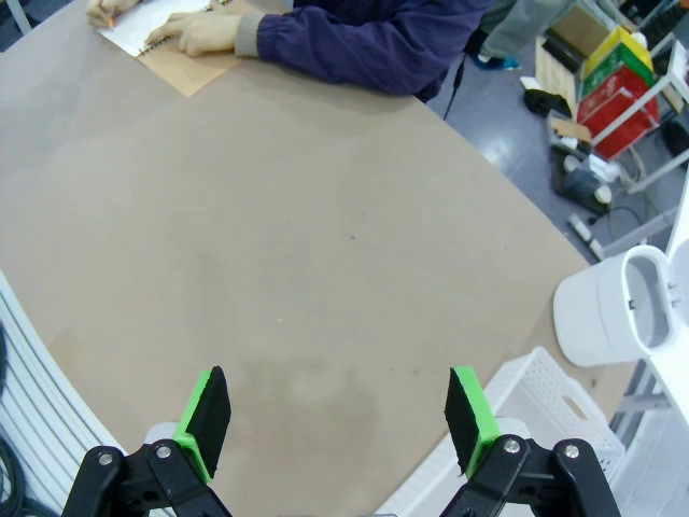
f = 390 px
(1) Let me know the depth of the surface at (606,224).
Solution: 67.0 inches
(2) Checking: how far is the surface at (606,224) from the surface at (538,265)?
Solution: 64.5 inches
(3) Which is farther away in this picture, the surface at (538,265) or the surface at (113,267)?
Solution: the surface at (538,265)
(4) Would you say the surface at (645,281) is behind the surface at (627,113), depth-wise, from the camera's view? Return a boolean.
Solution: false
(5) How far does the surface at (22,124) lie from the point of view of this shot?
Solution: 16.7 inches
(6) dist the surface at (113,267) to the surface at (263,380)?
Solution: 8.6 inches
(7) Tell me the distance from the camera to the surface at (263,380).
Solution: 15.7 inches
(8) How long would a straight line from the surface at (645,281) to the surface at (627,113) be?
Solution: 65.6 inches
